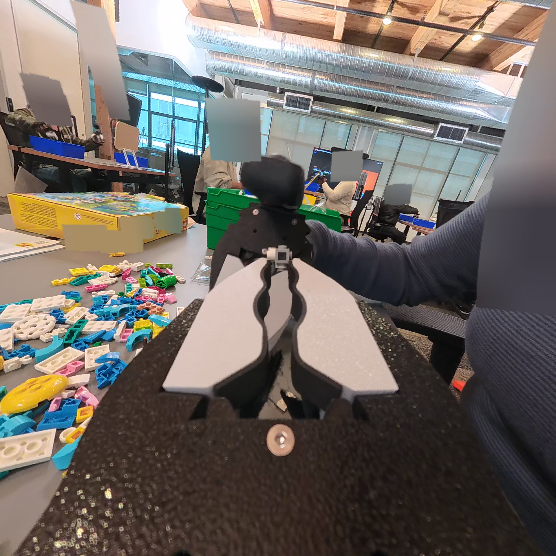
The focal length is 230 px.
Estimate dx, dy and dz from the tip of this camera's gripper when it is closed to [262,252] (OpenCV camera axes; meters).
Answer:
(-0.015, -0.016, 0.085)

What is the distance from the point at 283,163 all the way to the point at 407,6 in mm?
5037

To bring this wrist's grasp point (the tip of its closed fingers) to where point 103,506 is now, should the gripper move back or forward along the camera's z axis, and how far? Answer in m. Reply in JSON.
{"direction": "back", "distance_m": 0.103}

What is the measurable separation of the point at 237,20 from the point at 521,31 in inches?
169.48

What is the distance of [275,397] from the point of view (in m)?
0.193

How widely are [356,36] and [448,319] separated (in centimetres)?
545.9

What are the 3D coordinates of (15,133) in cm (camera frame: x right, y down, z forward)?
(-232.3, -128.1, 206.2)

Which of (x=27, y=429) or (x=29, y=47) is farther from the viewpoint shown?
(x=29, y=47)

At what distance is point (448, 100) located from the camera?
4.113 metres

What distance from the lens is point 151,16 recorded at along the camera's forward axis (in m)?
3.478

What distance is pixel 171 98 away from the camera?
188.52 inches

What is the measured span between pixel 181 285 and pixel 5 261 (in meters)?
0.219

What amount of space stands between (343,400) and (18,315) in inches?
11.40

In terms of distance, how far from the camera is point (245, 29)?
3691 millimetres

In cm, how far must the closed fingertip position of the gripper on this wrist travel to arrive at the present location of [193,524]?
11.7

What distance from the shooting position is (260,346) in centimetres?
7.5

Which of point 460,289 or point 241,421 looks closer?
point 241,421

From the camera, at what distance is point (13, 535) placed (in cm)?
10.0

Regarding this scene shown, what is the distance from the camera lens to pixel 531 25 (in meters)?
2.971

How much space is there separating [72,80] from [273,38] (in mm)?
3154

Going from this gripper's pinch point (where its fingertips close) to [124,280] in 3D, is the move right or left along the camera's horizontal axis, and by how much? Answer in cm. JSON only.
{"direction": "left", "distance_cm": 21.0}

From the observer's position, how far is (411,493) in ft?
0.139

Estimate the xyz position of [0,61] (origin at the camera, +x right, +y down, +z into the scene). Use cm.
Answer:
(-324.0, -253.3, 272.6)

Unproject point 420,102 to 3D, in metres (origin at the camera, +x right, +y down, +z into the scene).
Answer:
(2.592, -3.200, 4.257)

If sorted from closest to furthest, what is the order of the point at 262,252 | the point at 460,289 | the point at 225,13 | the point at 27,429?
1. the point at 27,429
2. the point at 262,252
3. the point at 460,289
4. the point at 225,13

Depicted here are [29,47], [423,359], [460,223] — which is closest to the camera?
[423,359]

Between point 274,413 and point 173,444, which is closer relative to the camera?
point 173,444
